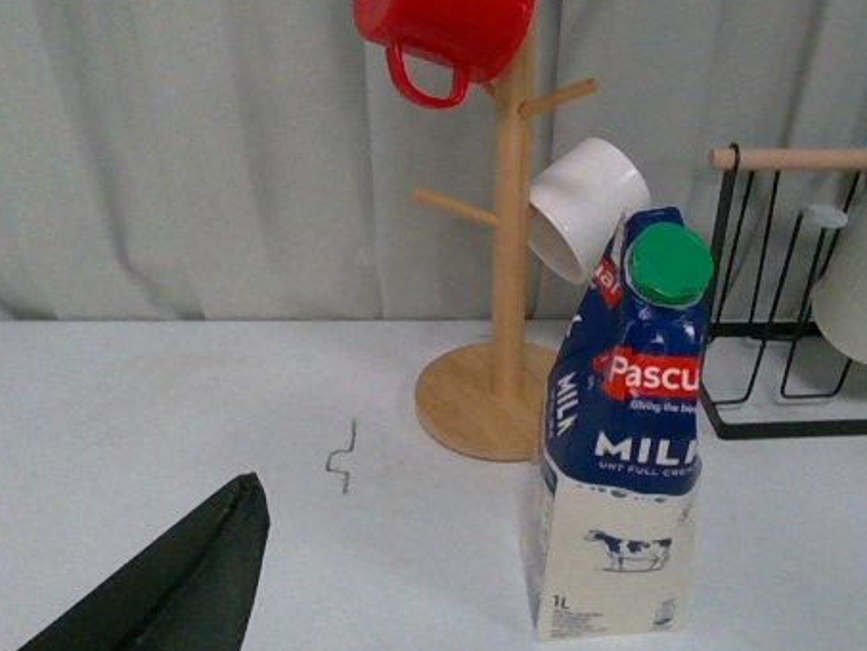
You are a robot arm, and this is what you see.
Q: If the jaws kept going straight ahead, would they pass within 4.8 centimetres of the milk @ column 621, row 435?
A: nope
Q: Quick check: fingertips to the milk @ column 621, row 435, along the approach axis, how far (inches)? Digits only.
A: 5.8
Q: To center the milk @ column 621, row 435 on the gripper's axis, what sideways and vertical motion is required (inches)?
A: 1.5 right / 4.3 down
